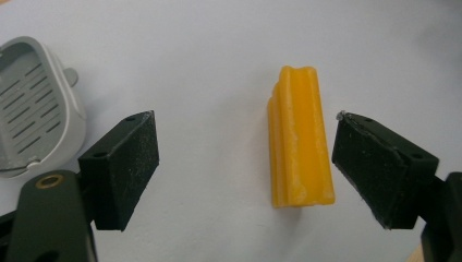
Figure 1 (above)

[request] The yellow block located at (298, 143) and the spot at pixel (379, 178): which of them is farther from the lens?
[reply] The yellow block located at (298, 143).
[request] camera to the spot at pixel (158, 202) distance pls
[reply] Around 8.5 inches.
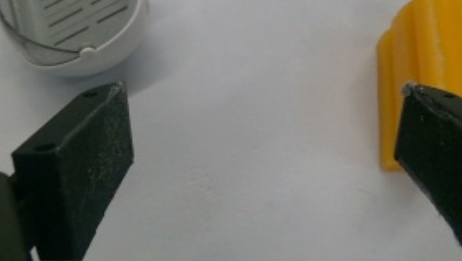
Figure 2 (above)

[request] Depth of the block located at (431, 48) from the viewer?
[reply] Around 7.6 inches.
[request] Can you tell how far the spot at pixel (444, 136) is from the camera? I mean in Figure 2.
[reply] Around 3.3 inches.
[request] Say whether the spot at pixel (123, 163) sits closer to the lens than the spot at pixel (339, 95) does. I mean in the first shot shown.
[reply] Yes.
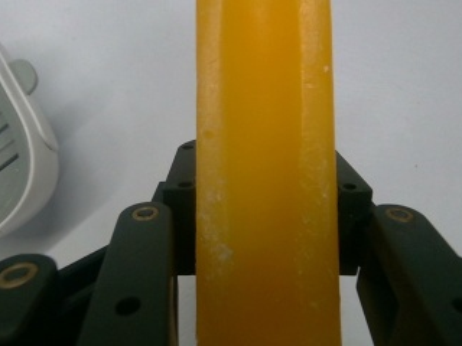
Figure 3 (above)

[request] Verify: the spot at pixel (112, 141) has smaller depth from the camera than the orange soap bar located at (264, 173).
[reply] No.
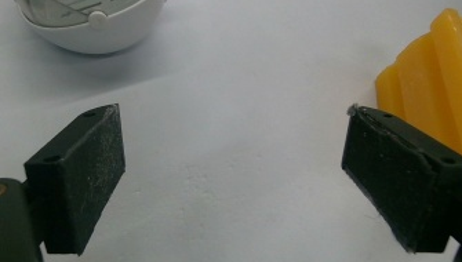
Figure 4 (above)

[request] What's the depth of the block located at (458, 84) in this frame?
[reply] Around 6.4 inches.
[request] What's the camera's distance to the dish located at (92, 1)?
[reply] Around 7.1 inches.
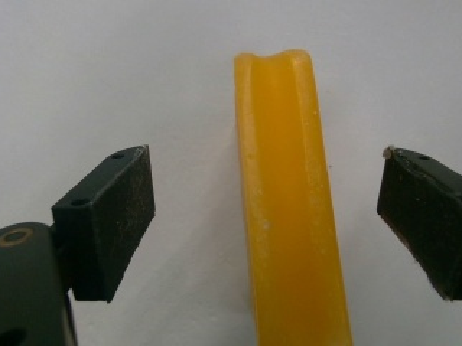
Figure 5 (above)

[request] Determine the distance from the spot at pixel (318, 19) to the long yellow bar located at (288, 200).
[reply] Around 5.6 inches.
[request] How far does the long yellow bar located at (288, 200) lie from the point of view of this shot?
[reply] Around 4.1 inches.
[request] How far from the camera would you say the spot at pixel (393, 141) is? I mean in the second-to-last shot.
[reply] Around 3.3 inches.
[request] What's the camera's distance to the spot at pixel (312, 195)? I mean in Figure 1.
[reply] Around 6.0 inches.
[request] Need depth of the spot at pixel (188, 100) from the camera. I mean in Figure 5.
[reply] Around 7.3 inches.
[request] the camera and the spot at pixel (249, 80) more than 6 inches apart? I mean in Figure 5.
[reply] No.
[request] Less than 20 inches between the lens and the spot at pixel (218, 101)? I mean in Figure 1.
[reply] Yes.
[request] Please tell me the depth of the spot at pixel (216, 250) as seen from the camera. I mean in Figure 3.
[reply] Around 2.8 inches.
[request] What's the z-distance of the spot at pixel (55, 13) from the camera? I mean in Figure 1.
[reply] Around 11.3 inches.
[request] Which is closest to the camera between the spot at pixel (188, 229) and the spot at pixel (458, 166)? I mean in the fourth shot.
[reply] The spot at pixel (458, 166).
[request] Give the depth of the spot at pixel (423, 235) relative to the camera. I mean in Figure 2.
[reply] Around 8.7 inches.
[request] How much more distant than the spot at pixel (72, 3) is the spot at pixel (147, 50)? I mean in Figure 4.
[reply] Around 1.1 inches.
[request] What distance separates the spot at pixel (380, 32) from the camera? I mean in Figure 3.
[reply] Around 8.7 inches.
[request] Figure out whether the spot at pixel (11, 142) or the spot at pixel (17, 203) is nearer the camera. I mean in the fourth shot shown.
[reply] The spot at pixel (17, 203).
